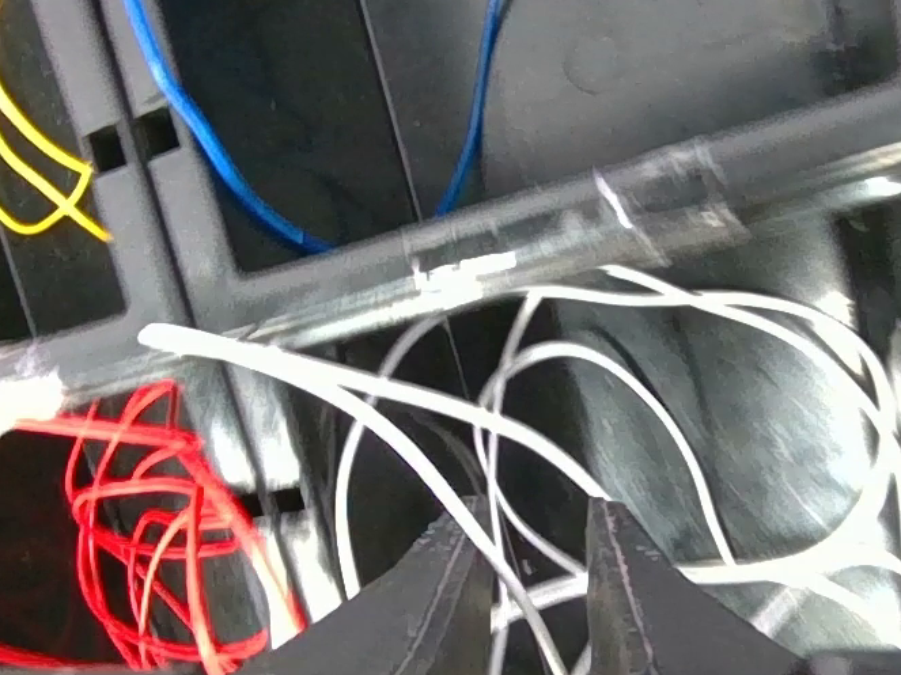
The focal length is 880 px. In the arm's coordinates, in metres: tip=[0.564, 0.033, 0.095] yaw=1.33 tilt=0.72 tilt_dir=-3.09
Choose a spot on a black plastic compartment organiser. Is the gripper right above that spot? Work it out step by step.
Black plastic compartment organiser: pixel (292, 276)
Going straight down, the gripper lands at: (607, 430)
Error right in the image ≈ -0.033 m
Error up in the image ≈ 0.041 m
Image right, in the arm's axes = (cos(yaw), sin(yaw)) = (cos(1.33), sin(1.33)) = (0.238, 0.971)
Image up, in the arm's axes = (-sin(yaw), cos(yaw)) = (-0.971, 0.238)
Move = error right × image right + error up × image up = -0.033 × (0.238, 0.971) + 0.041 × (-0.971, 0.238) = (-0.048, -0.022) m
New position = tip + move = (0.564, 0.033) + (-0.048, -0.022) = (0.516, 0.011) m
Length of the move = √((-0.048)² + (-0.022)²) = 0.053 m
Lined up (within 0.02 m)? 0.053 ≥ 0.02, so no
